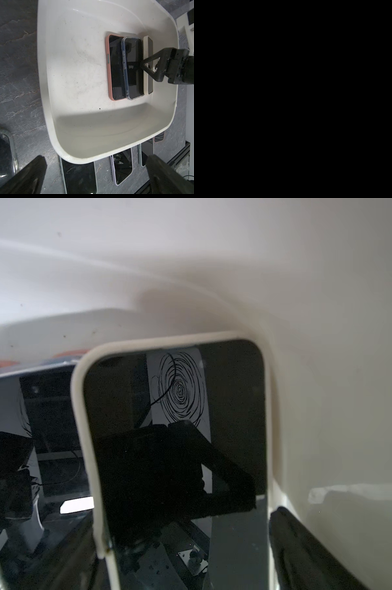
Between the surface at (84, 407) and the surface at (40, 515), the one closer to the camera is the surface at (84, 407).
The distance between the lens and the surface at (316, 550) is 2.8 inches.
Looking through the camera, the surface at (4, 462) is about 3.6 inches away.
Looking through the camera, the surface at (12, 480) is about 3.7 inches away.
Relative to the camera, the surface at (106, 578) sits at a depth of 3.5 inches.
